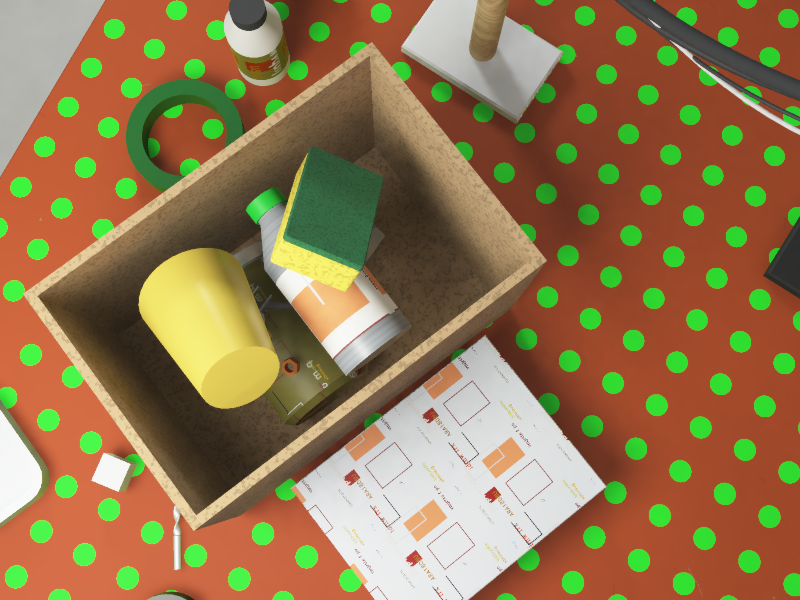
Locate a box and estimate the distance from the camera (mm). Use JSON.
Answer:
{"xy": [449, 483], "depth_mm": 856}

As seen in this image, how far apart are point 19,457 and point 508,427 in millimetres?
426

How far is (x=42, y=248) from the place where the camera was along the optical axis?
3.104 feet

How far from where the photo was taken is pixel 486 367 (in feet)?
2.86

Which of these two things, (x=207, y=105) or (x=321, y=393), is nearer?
(x=321, y=393)

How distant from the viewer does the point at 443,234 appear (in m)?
0.95

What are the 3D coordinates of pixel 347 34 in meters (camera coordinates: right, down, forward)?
(-0.049, -0.248, 0.980)

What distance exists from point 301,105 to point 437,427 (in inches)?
11.40

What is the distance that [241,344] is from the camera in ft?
2.33

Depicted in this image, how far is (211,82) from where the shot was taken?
97.2cm

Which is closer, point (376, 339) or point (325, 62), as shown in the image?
point (376, 339)

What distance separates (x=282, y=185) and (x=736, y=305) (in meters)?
0.42

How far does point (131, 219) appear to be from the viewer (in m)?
0.73

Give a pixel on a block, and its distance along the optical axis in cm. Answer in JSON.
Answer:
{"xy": [114, 472], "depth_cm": 89.1}

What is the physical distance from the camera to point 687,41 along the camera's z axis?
72.9cm

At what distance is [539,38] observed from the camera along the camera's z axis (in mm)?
965

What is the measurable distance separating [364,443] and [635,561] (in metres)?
0.26

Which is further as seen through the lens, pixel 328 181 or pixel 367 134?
pixel 367 134

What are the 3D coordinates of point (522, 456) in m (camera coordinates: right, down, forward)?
(0.101, 0.128, 0.860)
